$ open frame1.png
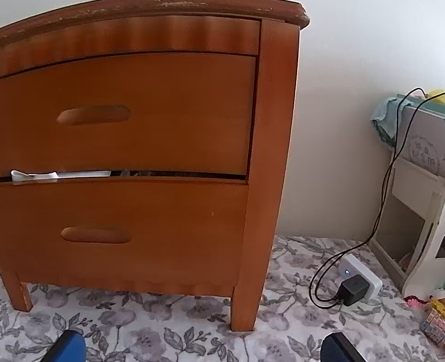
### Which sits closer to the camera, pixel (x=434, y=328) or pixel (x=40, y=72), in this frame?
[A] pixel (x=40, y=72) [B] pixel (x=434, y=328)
[A]

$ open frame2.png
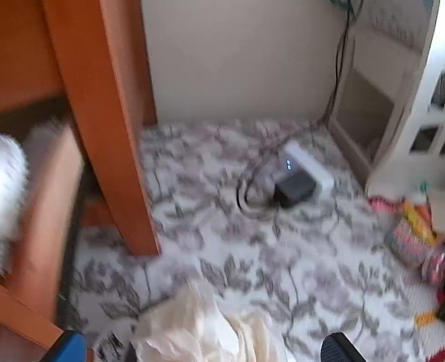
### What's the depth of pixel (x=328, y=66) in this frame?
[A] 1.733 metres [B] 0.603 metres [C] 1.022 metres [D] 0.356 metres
[B]

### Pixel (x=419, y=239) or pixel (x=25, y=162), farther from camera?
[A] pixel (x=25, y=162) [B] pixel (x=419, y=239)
[B]

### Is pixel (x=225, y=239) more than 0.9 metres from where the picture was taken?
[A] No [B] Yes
[A]

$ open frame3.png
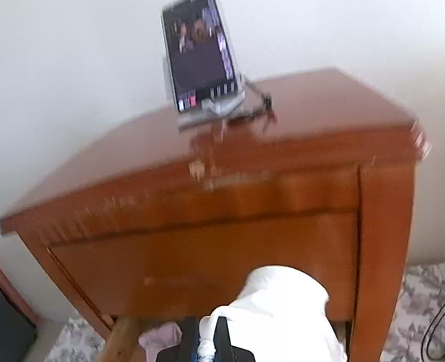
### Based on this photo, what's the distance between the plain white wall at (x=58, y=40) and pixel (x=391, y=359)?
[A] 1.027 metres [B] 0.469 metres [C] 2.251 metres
[A]

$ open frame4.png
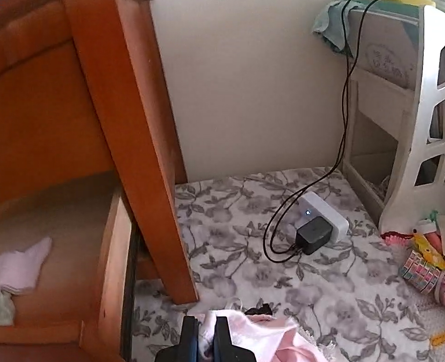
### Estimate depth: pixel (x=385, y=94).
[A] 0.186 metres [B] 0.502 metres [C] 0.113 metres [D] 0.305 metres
[B]

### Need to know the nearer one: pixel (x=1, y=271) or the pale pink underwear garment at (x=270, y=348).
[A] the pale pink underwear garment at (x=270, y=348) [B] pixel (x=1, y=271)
[A]

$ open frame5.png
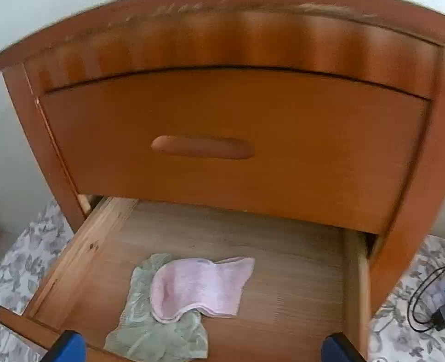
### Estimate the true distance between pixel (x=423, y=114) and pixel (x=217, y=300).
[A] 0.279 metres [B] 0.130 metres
[A]

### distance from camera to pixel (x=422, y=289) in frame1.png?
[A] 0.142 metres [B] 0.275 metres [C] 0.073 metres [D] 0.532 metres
[D]

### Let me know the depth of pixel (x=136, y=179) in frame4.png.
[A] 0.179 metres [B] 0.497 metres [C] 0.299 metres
[C]

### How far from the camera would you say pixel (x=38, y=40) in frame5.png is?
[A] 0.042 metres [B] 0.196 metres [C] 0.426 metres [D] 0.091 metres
[B]

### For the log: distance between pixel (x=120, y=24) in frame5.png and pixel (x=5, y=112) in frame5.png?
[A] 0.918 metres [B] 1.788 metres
[A]

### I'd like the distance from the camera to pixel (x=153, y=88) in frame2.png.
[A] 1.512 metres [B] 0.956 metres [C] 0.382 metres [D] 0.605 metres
[D]

